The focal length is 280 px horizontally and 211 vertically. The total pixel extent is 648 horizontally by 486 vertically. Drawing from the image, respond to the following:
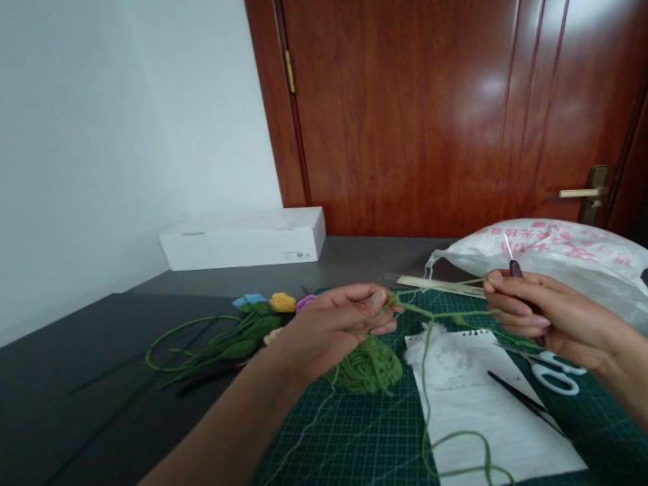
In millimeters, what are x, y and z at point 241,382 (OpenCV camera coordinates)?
(-59, 144, 273)

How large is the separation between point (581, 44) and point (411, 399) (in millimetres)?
1011

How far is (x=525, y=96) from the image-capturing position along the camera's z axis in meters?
0.577

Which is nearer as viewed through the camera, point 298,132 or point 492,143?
point 492,143

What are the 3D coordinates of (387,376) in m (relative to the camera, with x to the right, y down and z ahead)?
(0.075, 0.201, 0.348)

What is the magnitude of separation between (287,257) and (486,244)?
48.7cm

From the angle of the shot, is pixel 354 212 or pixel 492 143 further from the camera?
pixel 354 212

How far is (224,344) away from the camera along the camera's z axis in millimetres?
520

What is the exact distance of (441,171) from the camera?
2.486 ft

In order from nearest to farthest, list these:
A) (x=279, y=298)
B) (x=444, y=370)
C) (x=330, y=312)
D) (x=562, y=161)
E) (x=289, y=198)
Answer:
(x=330, y=312)
(x=444, y=370)
(x=279, y=298)
(x=562, y=161)
(x=289, y=198)

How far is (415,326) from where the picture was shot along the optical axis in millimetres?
485

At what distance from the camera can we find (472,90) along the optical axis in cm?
61.5

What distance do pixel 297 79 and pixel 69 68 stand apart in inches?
23.00

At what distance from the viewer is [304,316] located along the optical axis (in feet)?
0.913

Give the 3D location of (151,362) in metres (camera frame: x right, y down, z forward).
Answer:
(-0.231, 0.217, 0.520)

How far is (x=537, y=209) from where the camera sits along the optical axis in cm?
71.0

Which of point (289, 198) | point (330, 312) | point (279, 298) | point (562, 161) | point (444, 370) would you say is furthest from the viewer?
point (289, 198)

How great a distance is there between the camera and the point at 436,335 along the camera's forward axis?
402 mm

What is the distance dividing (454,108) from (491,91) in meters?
0.109

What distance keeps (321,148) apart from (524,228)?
645 millimetres

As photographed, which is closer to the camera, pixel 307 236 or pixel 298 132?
pixel 307 236

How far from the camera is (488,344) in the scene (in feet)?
1.335

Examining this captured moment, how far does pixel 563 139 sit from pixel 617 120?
0.140 m
